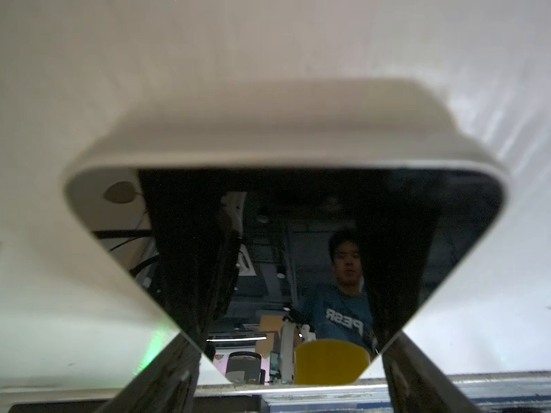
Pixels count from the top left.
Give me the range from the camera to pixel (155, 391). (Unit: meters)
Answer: 0.068 meters
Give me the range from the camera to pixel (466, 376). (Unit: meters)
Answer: 0.152 meters
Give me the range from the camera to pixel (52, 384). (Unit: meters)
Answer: 0.168 meters
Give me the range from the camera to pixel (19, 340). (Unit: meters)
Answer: 0.112 meters
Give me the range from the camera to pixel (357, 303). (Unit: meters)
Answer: 0.064 meters
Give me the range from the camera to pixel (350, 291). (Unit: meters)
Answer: 0.060 meters
